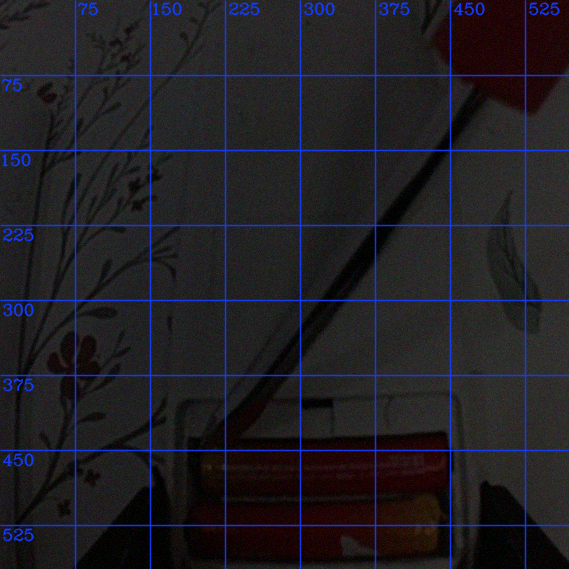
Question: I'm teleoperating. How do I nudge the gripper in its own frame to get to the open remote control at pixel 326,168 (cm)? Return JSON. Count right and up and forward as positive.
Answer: {"right_cm": 0.1, "up_cm": 5.0, "forward_cm": 4.3}

